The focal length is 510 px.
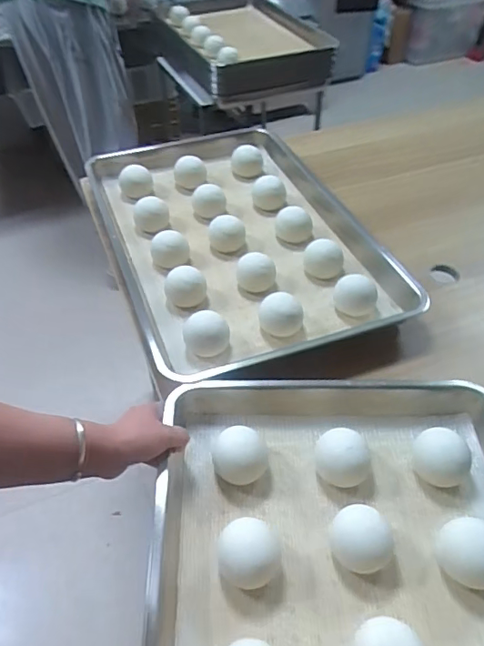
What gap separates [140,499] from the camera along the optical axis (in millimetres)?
1324

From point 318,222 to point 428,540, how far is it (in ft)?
1.75

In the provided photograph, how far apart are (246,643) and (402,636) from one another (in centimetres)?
13.3

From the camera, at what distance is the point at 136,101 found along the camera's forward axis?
2.26 m

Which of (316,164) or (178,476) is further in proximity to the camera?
(316,164)

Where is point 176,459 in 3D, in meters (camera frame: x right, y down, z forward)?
(-0.075, 0.157, 0.583)

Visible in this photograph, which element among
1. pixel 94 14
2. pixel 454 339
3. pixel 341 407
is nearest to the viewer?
pixel 341 407

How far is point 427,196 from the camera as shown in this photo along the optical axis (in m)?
0.96

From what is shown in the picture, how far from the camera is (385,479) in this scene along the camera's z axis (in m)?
0.56

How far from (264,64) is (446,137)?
2.059ft

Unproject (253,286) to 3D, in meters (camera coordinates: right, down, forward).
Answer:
(0.017, -0.055, 0.761)

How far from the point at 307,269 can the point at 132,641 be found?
37.67 inches

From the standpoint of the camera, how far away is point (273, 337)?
0.71 meters

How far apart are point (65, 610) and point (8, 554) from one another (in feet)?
0.62

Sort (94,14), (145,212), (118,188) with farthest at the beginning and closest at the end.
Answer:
1. (94,14)
2. (118,188)
3. (145,212)

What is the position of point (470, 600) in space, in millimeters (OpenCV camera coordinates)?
(218, 264, 491)

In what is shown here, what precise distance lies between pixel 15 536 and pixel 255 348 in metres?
0.92

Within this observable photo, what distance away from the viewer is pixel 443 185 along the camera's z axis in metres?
0.98

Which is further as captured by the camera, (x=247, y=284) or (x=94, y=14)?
(x=94, y=14)

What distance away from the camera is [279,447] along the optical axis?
0.60m

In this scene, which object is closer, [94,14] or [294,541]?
[294,541]

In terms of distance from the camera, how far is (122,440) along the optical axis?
489 millimetres

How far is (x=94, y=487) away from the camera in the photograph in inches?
51.87
